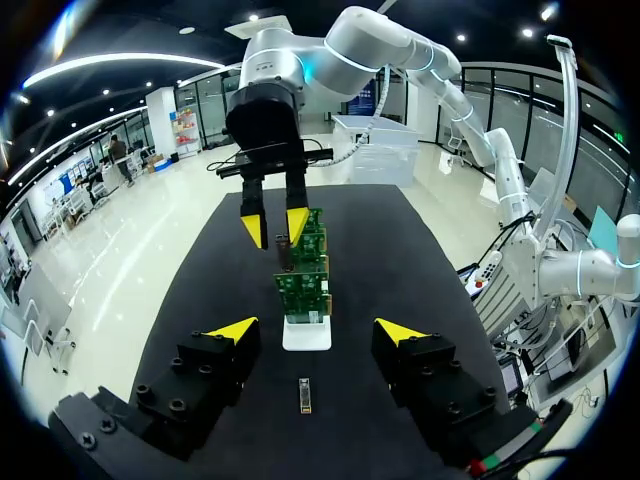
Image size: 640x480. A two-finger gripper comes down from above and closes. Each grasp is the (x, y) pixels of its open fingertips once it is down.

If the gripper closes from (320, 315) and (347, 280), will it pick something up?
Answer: No

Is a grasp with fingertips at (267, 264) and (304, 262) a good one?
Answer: Yes

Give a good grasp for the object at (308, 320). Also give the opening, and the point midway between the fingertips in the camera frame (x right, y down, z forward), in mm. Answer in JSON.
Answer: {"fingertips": [[263, 269], [308, 255]], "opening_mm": 55, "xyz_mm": [-41, 22, 242]}

